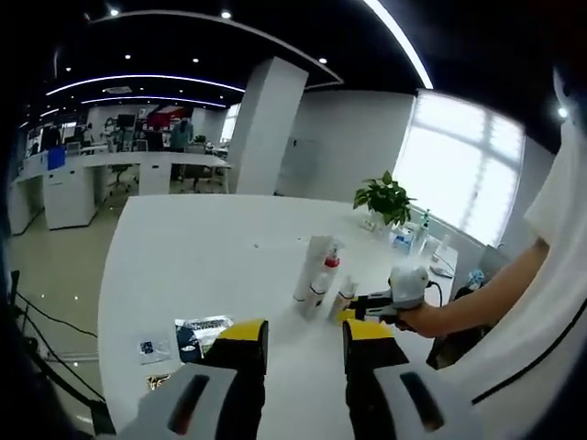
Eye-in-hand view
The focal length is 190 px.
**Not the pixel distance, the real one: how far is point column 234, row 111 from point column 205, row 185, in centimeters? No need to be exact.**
323 centimeters

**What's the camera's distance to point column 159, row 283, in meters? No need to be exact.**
0.34 meters

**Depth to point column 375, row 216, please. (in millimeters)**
1145 millimeters

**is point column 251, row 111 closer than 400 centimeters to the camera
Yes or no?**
yes

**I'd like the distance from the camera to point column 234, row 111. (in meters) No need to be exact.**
4.72 meters

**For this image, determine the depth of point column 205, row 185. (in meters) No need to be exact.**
3.12 meters

